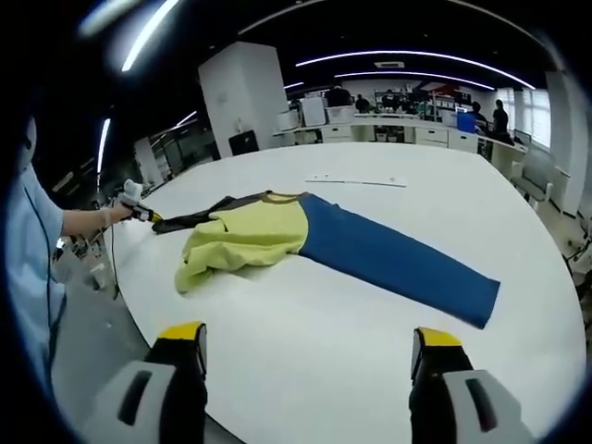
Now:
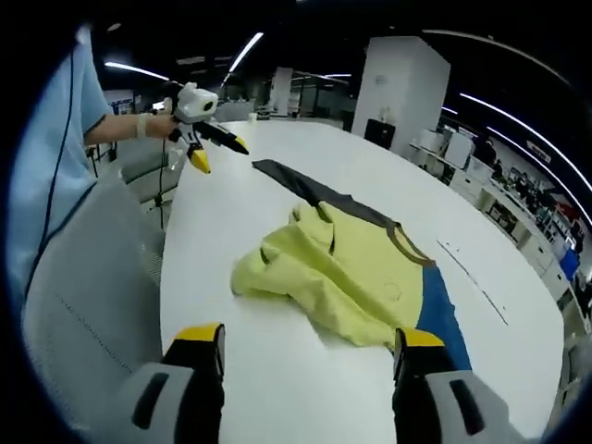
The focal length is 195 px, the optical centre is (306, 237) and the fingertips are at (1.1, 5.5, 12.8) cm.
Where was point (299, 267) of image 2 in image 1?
[203, 247]
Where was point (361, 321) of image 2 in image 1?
[264, 251]
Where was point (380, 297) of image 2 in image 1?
[272, 232]
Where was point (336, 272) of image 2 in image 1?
[231, 237]
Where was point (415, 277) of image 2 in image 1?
[295, 208]
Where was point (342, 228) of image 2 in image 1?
[228, 217]
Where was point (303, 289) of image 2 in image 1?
[213, 255]
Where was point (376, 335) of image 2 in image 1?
[278, 251]
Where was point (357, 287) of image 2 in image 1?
[251, 236]
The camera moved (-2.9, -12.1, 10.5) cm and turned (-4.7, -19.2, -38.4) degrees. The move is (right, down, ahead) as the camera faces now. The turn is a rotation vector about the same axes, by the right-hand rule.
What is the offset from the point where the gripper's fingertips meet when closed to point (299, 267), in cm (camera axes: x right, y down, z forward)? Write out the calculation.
In image 1: (203, 247)
Lens distortion: too large to triangulate
Depth by eye: about 22.5 cm
Right of the camera = (x - centre x) * depth / focal length = (299 - 306) * 22.5 / 195 = -0.8 cm
Down from the camera = (y - centre y) * depth / focal length = (267 - 237) * 22.5 / 195 = 3.5 cm
Offset = (right, down, depth) - fingertips = (-0.8, 3.5, 22.5) - (1.1, 5.5, 12.8) = (-1.9, -2.0, 9.7) cm
Between the fingers? no
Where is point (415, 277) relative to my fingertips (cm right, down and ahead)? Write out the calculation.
In image 1: (295, 208)
Lens distortion: too large to triangulate
Depth by eye: about 30.0 cm
Right of the camera: about 19.1 cm
Down from the camera: about 6.9 cm
Offset = (right, down, depth) - fingertips = (19.1, 6.9, 30.0) - (1.1, 5.5, 12.8) = (18.0, 1.4, 17.2) cm
Between the fingers? no
